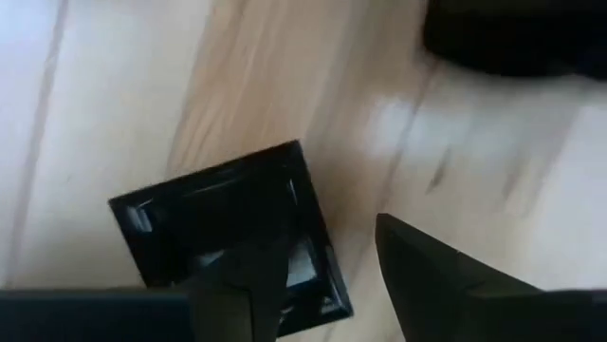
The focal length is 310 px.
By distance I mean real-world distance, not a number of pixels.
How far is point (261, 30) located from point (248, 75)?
0.015 metres

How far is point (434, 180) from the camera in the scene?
0.364 feet

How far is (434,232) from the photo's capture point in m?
0.114

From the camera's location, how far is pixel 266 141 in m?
0.108

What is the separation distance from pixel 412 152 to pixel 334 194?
1.24 inches

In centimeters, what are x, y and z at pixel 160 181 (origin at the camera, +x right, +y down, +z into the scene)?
(-5.2, 0.3, 11.0)

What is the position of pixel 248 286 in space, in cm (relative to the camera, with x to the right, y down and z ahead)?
(-1.1, 2.2, 6.0)

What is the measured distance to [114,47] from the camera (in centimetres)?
10.2

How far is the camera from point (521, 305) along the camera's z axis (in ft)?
0.146

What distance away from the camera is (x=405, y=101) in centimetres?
10.6

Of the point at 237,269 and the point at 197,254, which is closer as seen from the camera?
the point at 237,269

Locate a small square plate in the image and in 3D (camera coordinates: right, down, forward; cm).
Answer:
(218, 223), at (-3.1, 1.8, 11.0)

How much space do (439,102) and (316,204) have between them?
56 millimetres

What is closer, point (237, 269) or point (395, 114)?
point (237, 269)

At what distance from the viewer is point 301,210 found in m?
0.110

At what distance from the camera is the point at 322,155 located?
10.9cm

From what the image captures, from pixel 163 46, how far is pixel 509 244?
0.472 ft
